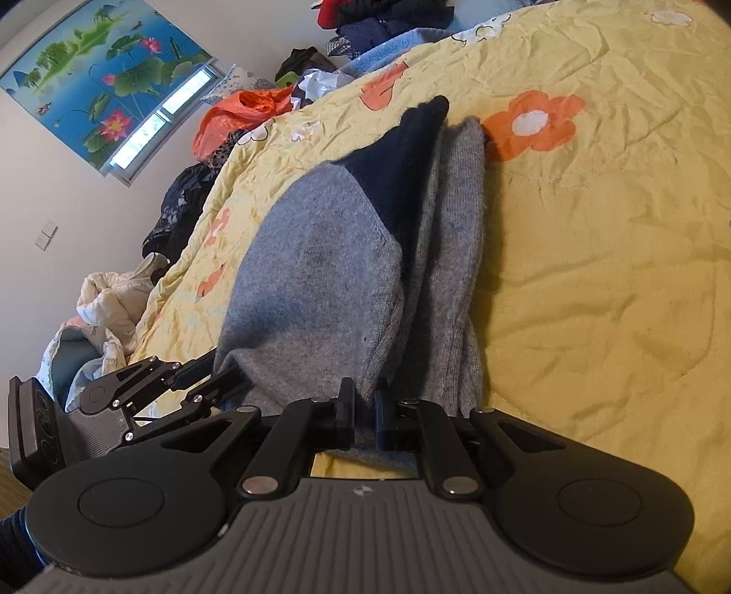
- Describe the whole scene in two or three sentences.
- A black gripper reaches over a yellow floral sheet and holds the near edge of a folded grey and navy knit item. More clothes and fabric are piled along the far and left edges of the sheet. Behind them is a pale wall with a colourful picture of lotus flowers and a narrow window.
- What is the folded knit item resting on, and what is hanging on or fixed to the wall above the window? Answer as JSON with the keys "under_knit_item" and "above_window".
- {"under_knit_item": "yellow floral sheet", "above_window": "picture of lotus flowers and leaves"}
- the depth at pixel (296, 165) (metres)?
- about 0.487 meters
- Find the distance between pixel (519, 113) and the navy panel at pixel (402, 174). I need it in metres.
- about 0.146 meters
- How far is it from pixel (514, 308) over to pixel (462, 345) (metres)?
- about 0.034 meters
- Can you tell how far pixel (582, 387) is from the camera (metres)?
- about 0.113 meters
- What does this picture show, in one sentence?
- It shows a black gripper at a folded grey and navy piece of knitwear on a yellow flowered sheet, with other clothes piled in the background.
